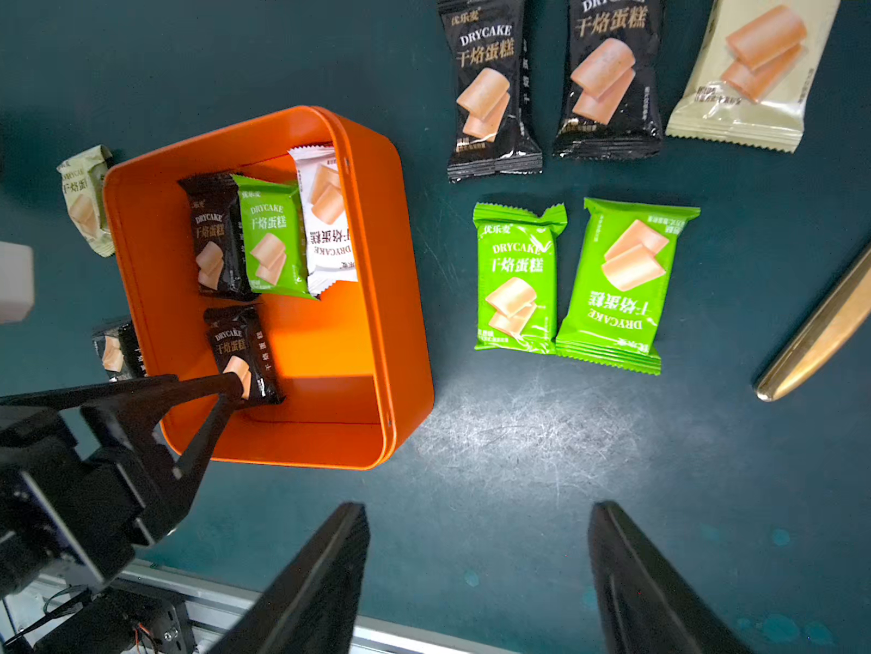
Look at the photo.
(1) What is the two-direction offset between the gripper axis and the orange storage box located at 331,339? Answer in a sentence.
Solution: The sideways and vertical offset from the gripper's axis to the orange storage box located at 331,339 is 4.1 inches to the left and 1.7 inches down.
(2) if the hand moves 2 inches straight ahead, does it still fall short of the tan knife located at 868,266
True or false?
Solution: True
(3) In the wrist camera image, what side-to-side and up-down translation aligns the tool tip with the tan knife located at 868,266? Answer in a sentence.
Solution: I'd say 7.0 inches to the right and 1.4 inches up.
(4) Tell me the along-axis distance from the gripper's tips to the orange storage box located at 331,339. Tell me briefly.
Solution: 6.9 inches ahead.
